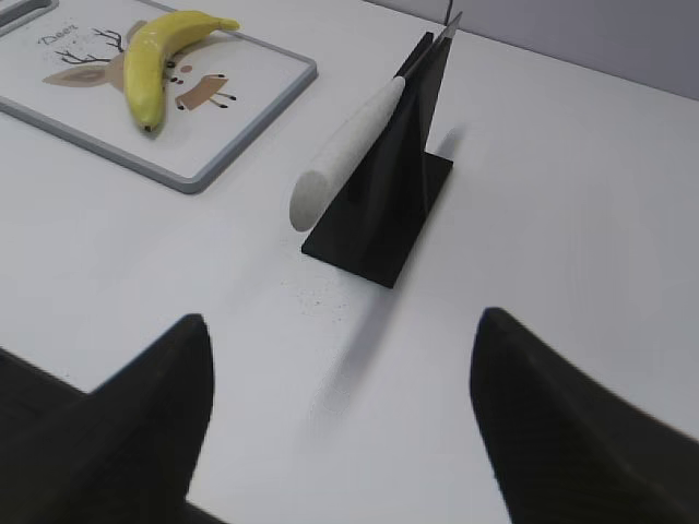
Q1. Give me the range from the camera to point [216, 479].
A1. ~314 mm

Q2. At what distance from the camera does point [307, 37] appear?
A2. ~614 mm

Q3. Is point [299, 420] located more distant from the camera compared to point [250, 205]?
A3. nope

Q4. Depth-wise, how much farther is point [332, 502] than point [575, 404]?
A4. ~231 mm

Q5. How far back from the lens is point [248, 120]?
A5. ~507 mm

